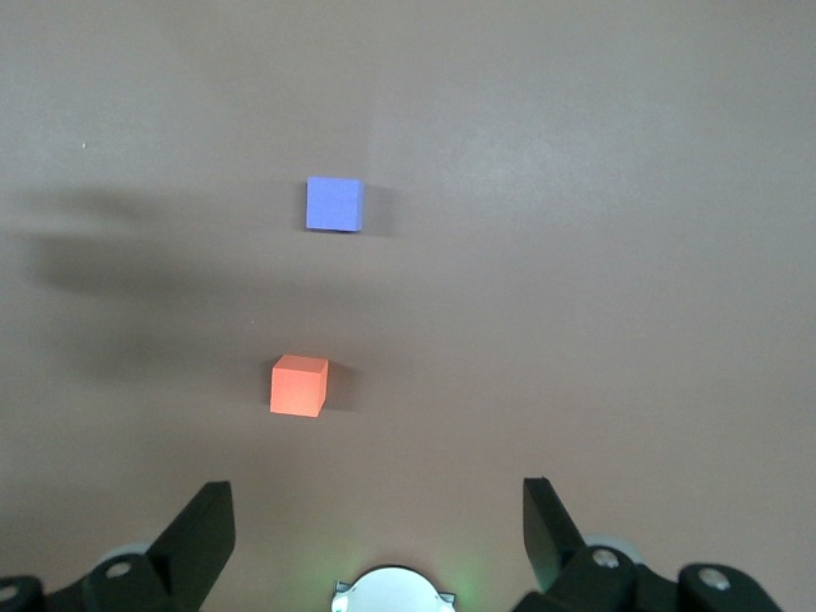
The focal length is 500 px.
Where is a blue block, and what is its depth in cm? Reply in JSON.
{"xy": [333, 198], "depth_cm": 58.2}
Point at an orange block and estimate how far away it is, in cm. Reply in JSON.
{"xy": [298, 376], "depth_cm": 62.8}
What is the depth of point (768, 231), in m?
0.630
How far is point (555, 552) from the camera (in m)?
0.115
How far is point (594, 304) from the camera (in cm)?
65.6
